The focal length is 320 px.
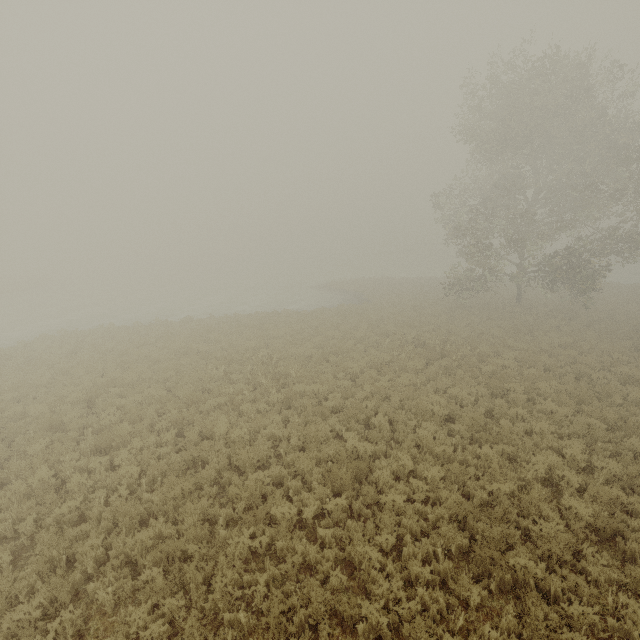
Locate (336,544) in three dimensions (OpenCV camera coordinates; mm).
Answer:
(352, 4785, 6820)

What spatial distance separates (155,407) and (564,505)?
1266cm

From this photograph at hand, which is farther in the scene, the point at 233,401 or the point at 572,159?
the point at 572,159

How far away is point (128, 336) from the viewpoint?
67.5 ft

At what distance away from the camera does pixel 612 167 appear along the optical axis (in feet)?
66.8

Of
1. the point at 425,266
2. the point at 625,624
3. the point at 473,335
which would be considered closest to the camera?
the point at 625,624

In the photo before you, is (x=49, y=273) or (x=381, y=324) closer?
(x=381, y=324)

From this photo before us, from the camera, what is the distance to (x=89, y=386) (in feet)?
44.4

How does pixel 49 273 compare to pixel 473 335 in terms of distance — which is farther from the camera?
pixel 49 273

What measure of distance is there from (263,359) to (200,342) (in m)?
5.03

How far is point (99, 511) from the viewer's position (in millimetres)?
7516

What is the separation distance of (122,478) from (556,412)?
44.6 ft

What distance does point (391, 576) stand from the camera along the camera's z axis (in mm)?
6086

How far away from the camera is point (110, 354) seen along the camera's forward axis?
18.0 m

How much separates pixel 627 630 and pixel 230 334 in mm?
19723

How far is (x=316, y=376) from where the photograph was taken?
1456 centimetres

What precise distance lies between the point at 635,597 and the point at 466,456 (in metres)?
3.98

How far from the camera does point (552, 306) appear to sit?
26.7 m

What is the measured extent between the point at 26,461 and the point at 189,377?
5.90 meters

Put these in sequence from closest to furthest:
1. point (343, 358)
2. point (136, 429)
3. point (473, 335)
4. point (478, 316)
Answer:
point (136, 429), point (343, 358), point (473, 335), point (478, 316)
